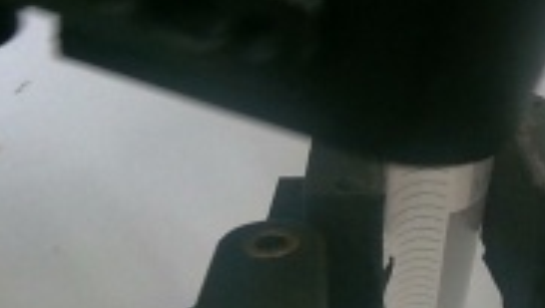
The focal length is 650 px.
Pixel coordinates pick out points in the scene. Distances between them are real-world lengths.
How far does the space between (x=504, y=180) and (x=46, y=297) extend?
0.19m

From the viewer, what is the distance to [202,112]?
298 millimetres

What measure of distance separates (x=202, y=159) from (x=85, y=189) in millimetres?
47

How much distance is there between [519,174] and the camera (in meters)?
0.09

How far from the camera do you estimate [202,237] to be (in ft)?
0.81

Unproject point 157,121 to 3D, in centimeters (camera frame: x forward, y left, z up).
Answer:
(29.8, 4.9, 1.5)

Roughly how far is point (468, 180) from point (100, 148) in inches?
8.66

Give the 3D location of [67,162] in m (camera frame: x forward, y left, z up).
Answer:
(0.289, 0.083, -0.004)

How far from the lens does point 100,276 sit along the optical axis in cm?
24.5

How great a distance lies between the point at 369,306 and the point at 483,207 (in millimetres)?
27

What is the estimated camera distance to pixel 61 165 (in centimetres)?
28.8

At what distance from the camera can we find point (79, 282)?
0.802 ft

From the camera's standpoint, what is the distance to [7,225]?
0.27m

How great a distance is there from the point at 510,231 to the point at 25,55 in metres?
0.30

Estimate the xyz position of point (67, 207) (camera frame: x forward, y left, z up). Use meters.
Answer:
(0.271, 0.078, -0.021)

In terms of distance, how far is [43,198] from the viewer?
0.28 metres

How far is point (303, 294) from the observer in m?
0.08

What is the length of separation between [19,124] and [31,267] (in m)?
0.08
